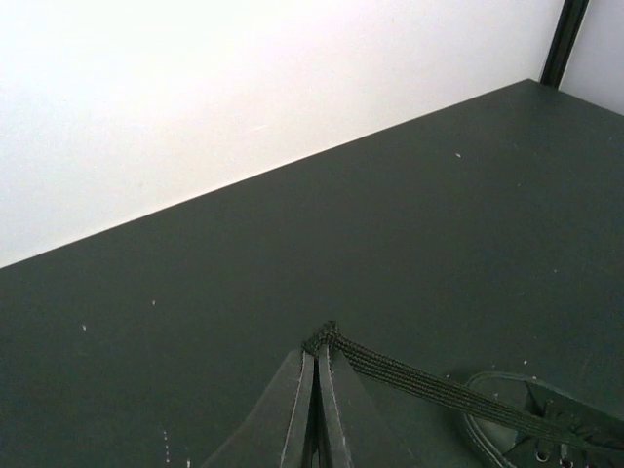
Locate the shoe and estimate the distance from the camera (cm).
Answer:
(546, 429), 29.3 cm

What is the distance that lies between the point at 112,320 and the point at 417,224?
413 mm

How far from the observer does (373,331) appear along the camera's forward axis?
0.417 metres

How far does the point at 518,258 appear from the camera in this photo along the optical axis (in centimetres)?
46.7

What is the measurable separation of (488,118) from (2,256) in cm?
83.1

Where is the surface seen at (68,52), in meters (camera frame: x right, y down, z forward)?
(-0.286, -0.217, 0.443)

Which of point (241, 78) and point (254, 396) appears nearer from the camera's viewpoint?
point (254, 396)

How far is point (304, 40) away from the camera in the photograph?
1.814 ft

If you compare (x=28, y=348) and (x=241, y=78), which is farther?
(x=241, y=78)

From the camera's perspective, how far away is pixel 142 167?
56.2cm

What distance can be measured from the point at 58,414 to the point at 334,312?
307mm

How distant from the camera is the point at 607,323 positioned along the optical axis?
1.294ft

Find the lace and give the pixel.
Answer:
(429, 385)

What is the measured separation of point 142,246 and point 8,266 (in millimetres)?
204

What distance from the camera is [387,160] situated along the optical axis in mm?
642

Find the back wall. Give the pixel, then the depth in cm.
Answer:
(196,117), 55.3 cm

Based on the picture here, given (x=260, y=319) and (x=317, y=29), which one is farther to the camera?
(x=317, y=29)

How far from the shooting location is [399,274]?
1.539 ft

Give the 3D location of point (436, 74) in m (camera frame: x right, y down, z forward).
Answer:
(0.225, -0.296, 0.693)

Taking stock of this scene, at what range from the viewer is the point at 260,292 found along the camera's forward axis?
47.4cm
